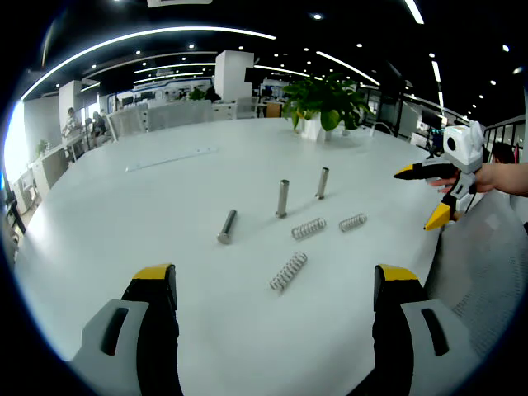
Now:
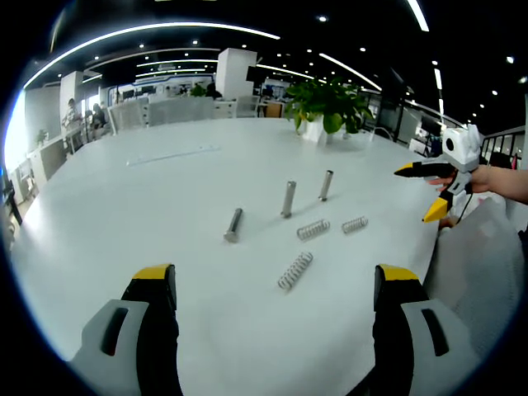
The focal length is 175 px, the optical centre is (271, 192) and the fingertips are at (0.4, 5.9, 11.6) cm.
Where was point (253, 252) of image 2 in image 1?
[247, 254]
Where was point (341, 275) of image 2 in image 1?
[338, 275]
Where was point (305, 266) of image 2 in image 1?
[299, 267]
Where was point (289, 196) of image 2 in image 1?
[283, 196]
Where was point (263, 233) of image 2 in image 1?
[257, 234]
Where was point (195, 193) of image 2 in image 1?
[192, 196]
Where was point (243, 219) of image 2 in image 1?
[237, 220]
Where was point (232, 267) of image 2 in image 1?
[225, 269]
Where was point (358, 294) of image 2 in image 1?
[357, 295]
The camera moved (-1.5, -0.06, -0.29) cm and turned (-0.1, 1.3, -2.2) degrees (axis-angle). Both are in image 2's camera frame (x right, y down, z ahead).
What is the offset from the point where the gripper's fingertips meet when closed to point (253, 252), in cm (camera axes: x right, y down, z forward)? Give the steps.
In image 1: (247, 254)
Lens distortion: too large to triangulate
Depth by eye ≈ 20.2 cm
Right of the camera ≈ -2.1 cm
Down from the camera ≈ 7.3 cm
From the fingertips = (right, down, depth) - fingertips = (-2.1, 7.3, 20.2) - (0.4, 5.9, 11.6) = (-2.5, 1.4, 8.6) cm
Is that point where the fingertips would close? no
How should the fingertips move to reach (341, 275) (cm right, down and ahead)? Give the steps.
In image 1: (338, 275)
Lens distortion: too large to triangulate
Depth by eye ≈ 18.1 cm
Right of the camera ≈ 8.5 cm
Down from the camera ≈ 9.9 cm
From the fingertips = (right, down, depth) - fingertips = (8.5, 9.9, 18.1) - (0.4, 5.9, 11.6) = (8.1, 4.0, 6.5) cm
Is that point where the fingertips would close? no
